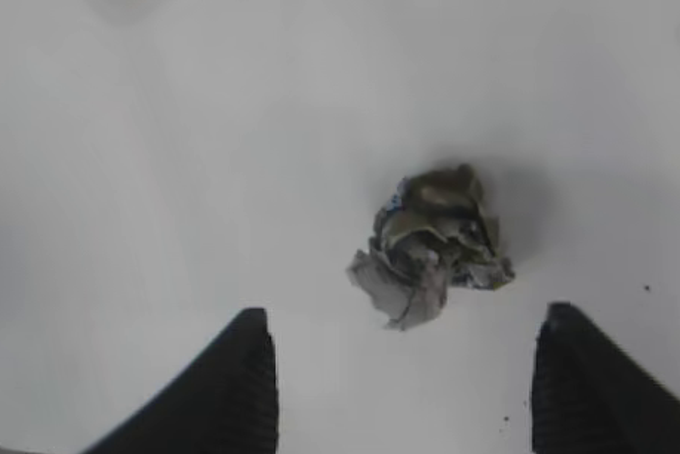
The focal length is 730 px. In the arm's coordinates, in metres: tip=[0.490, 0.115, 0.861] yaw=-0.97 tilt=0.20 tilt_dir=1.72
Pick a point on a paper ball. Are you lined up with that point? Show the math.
Paper ball: at (433, 247)
Spot straight below the gripper: (431, 221)
Offset right in the image: about 0.000 m
Offset up in the image: about -0.005 m
Image right, in the arm's axes = (cos(yaw), sin(yaw)) = (cos(-0.97), sin(-0.97)) = (0.565, -0.825)
Image up, in the arm's axes = (-sin(yaw), cos(yaw)) = (0.825, 0.565)
Move = offset right * image right + offset up * image up = 0.000 * (0.565, -0.825) + (-0.005) * (0.825, 0.565) = (-0.004, -0.003) m
New position = tip + move = (0.490, 0.115) + (-0.004, -0.003) = (0.486, 0.112) m
Distance to move = sqrt((-0.004)^2 + (-0.003)^2) = 0.005 m
Lined up (within 0.02 m)? 0.005 < 0.02, so yes
